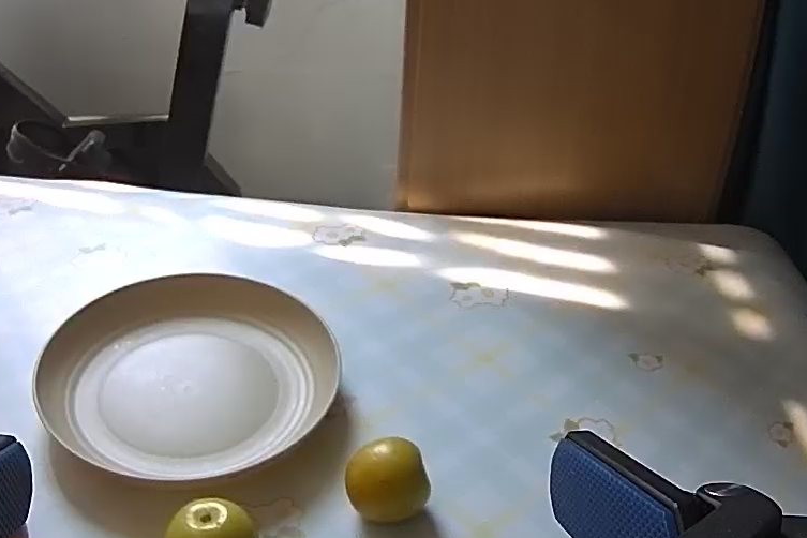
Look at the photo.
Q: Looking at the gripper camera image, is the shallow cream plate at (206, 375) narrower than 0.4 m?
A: Yes.
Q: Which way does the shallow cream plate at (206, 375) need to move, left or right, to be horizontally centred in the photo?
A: right
